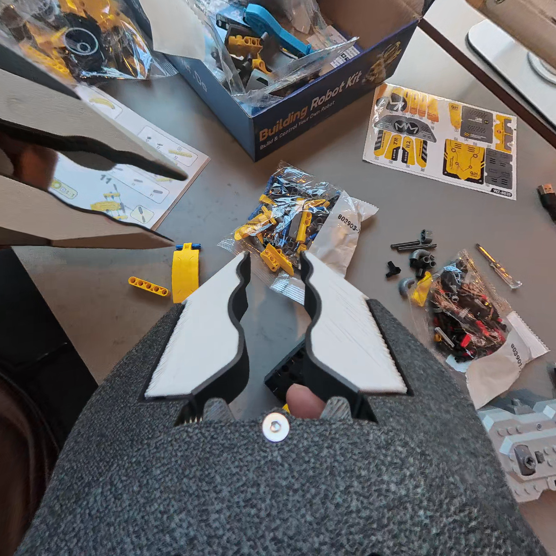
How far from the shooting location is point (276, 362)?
0.728ft

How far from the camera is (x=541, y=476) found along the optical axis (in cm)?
18.1

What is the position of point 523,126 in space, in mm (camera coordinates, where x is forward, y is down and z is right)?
(308, -200, 324)

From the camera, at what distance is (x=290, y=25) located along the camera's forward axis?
1.025 feet

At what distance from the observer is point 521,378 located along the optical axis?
0.762 feet

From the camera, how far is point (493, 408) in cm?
20.7

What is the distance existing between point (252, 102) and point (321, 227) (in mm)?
136

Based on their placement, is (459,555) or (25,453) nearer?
(459,555)

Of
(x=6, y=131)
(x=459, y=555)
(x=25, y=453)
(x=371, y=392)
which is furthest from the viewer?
(x=25, y=453)

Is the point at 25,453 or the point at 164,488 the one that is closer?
the point at 164,488

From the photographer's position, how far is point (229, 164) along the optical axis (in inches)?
10.51

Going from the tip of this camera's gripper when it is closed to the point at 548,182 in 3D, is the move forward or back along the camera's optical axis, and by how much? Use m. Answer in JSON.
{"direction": "forward", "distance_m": 0.137}

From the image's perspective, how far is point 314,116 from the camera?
26.8cm

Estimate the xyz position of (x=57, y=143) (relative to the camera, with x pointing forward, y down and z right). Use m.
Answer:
(0.133, -0.077, -0.126)

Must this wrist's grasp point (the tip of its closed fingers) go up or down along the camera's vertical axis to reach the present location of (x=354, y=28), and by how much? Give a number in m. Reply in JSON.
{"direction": "up", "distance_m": 0.313}

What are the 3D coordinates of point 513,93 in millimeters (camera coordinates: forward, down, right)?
(320, -253, 323)

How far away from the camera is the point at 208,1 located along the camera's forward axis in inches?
11.76

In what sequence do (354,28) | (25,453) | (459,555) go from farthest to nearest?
(354,28) → (25,453) → (459,555)

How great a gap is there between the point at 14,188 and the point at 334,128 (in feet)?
0.982

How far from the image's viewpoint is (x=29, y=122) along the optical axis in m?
0.119

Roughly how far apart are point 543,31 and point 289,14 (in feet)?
0.930

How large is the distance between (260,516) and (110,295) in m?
0.246

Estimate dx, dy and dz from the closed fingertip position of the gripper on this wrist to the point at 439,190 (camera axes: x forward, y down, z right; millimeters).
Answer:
(124, -90, 192)

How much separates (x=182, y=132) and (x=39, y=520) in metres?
0.321

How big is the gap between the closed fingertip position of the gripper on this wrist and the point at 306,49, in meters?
0.260

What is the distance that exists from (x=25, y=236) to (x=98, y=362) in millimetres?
138

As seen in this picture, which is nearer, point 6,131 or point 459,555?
point 459,555
